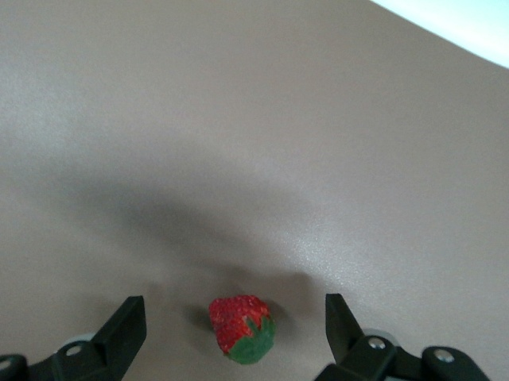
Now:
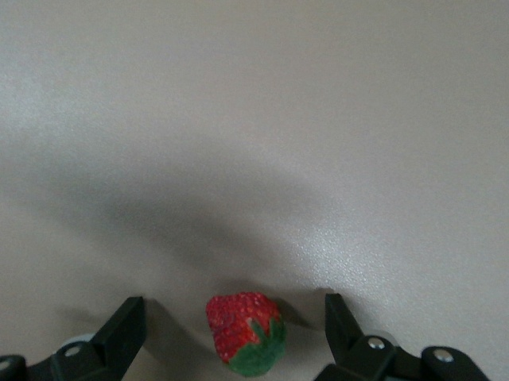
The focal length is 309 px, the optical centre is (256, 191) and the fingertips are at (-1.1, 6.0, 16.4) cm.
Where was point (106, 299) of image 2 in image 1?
[116, 287]
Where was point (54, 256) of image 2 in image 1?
[69, 249]
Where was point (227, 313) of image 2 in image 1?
[226, 312]
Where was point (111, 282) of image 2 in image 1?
[121, 272]
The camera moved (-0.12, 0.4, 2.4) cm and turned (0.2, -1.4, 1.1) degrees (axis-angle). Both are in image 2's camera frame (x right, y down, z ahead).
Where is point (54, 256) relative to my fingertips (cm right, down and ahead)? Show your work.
Same point in image 1: (69, 249)
Lens distortion: small
Without the rotation = (69, 249) rotated by (-0.2, 1.4, -1.1) degrees = (80, 253)
Parallax in x = 80 - 54 = 26 px
Pixels from centre = 80 - 256 = -176 px
Depth = (focal length * move right - pixels from centre * move ahead) / parallax = (309 * (-0.12) - (-176) * 2.4) / 26 = (-37.08 - (-422.4)) / 26 = 385.32 / 26 = 14.8 cm
Right of the camera: about -9.8 cm
Down from the camera: about 3.2 cm
From the fingertips = (right, down, depth) - fingertips = (-9.8, 3.2, 14.8) - (-1.1, 6.0, 16.4) = (-8.7, -2.8, -1.6) cm
Between the fingers? no
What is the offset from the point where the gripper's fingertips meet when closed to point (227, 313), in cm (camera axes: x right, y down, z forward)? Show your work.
Same point in image 1: (226, 312)
Lens distortion: small
Without the rotation = (226, 312) rotated by (-0.2, 1.4, -1.1) degrees = (236, 313)
Parallax in x = 236 - 227 = 9 px, too small to triangulate
Depth: about 12.7 cm
Right of the camera = (x - centre x) * depth / focal length = (227 - 256) * 12.7 / 309 = -1.2 cm
Down from the camera = (y - centre y) * depth / focal length = (313 - 191) * 12.7 / 309 = 5.0 cm
From the fingertips = (right, down, depth) - fingertips = (-1.2, 5.0, 12.7) - (-1.1, 6.0, 16.4) = (-0.1, -1.0, -3.7) cm
Between the fingers? maybe
